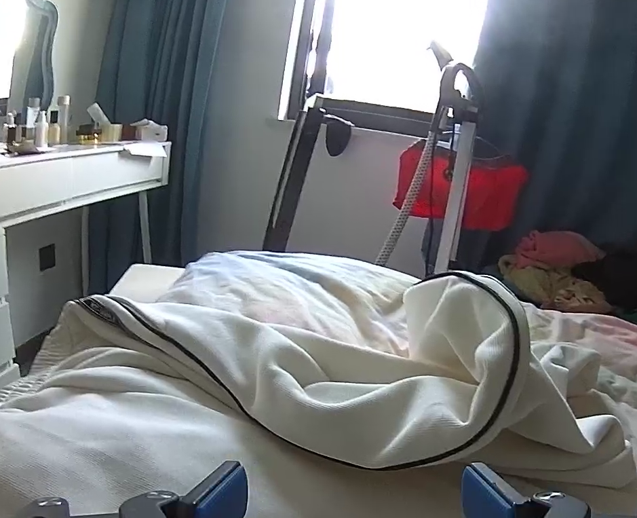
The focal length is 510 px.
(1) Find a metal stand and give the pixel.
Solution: <460, 190>
